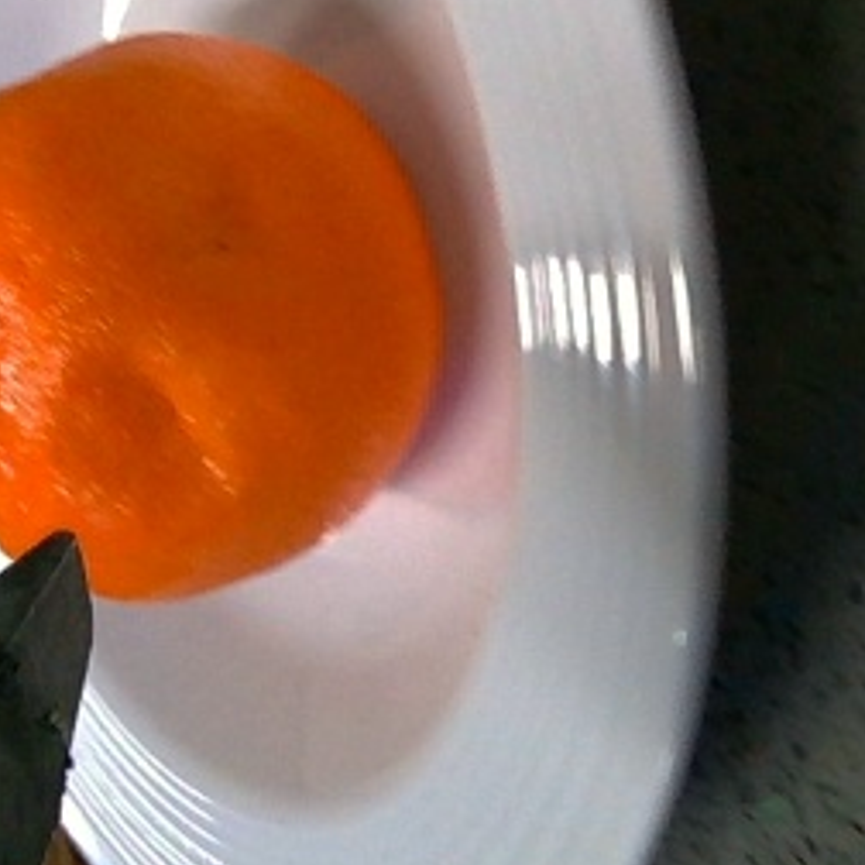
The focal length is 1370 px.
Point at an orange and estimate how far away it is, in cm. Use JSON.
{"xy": [169, 341], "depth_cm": 14.8}
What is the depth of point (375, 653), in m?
0.192
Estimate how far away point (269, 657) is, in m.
0.208
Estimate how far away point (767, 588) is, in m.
0.160
